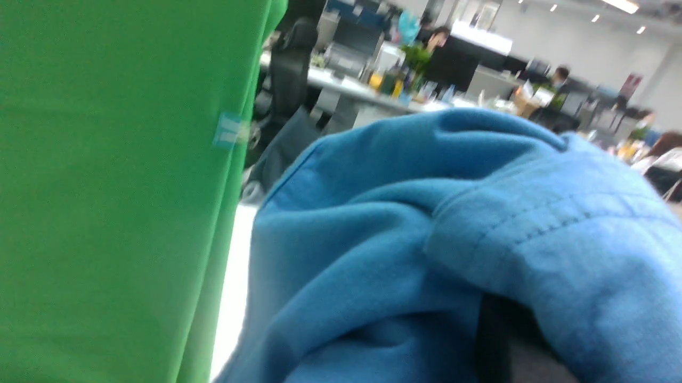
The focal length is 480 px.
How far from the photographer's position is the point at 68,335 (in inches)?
20.38

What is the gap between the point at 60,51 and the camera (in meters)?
0.40

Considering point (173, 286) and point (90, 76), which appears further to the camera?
point (173, 286)

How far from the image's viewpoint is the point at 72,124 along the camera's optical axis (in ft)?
1.38

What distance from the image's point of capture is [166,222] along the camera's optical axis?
0.50m

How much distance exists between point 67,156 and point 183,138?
3.87 inches

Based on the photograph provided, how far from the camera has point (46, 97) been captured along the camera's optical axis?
40.6 centimetres

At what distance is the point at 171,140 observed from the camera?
461mm

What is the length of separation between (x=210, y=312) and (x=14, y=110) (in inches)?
12.21

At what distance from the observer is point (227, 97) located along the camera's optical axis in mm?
467

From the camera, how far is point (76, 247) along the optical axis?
18.33 inches

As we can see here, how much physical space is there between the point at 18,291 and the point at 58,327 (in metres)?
0.06

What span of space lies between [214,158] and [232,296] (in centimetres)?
47.8

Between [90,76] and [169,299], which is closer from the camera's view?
[90,76]

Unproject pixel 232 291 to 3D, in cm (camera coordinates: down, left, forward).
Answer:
(17.3, 22.4, 91.6)

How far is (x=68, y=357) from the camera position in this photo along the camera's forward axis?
20.98 inches

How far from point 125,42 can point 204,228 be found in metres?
0.20

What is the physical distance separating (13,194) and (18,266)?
0.258 feet

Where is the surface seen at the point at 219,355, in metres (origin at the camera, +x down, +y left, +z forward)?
(0.252, 0.213, 0.784)

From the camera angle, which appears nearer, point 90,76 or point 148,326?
point 90,76

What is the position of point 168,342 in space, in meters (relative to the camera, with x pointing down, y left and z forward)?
(0.168, 0.216, 0.574)
